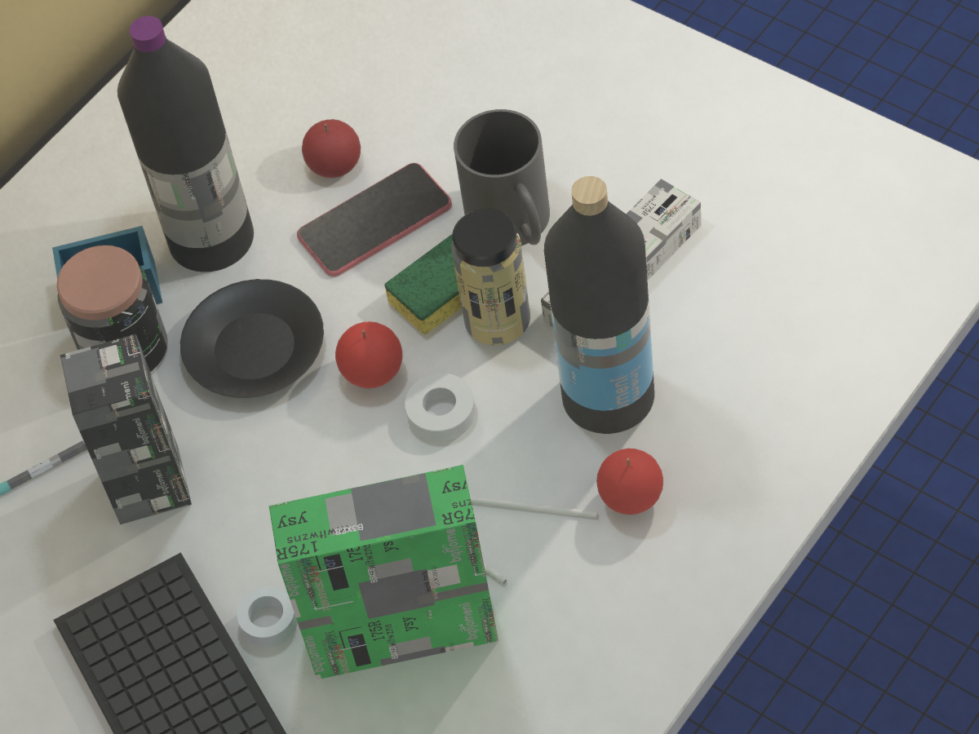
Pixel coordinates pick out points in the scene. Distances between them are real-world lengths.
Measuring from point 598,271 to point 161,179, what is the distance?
480 mm

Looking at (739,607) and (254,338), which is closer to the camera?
(739,607)

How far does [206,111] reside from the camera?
2200mm

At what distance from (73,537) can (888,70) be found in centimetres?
157.3

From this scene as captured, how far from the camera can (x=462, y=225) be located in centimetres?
219.0

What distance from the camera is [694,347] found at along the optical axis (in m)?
2.260

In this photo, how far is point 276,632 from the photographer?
210.5cm

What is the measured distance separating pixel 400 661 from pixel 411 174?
0.550m

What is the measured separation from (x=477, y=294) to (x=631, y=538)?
272mm

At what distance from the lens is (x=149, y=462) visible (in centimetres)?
214.0

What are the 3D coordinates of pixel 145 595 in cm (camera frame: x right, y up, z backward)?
(-31.3, -20.8, -214.5)

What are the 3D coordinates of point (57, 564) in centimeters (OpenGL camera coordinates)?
(-40.1, -18.4, -218.9)

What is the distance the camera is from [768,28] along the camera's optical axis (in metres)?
3.384

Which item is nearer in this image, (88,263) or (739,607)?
(739,607)

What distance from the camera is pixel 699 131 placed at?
2411 mm

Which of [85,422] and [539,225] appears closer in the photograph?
[85,422]

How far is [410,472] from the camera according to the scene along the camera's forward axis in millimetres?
2210

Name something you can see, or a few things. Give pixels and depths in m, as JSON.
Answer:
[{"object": "plate", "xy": [251, 338], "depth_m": 2.310}, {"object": "box", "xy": [126, 428], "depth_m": 2.089}]
